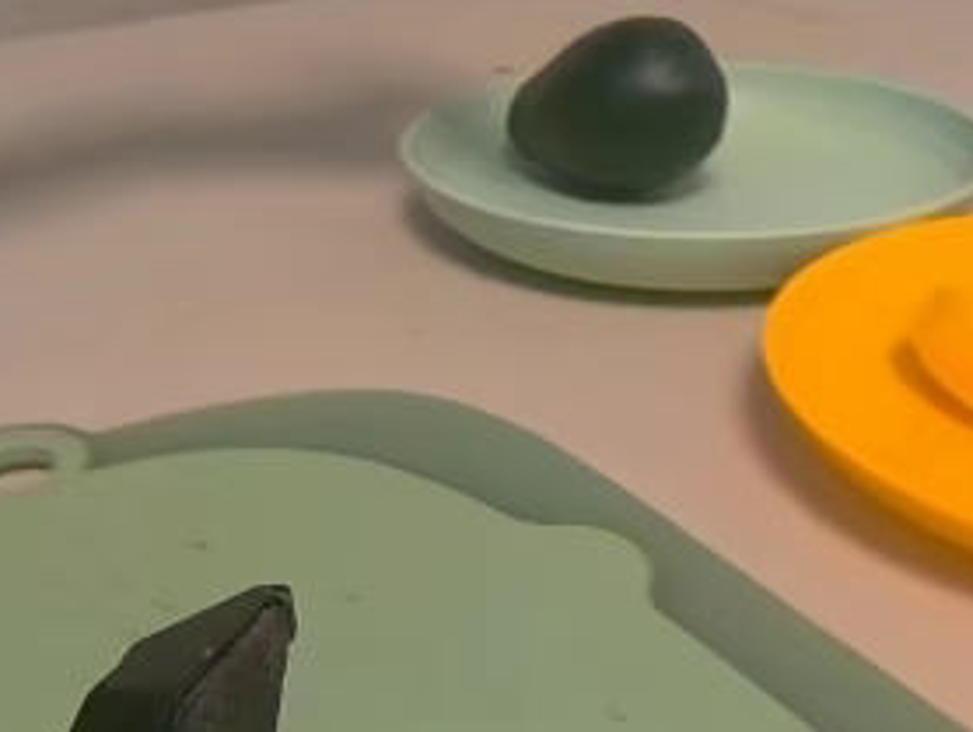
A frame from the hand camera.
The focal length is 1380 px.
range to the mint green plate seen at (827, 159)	0.45 m
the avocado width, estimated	0.06 m
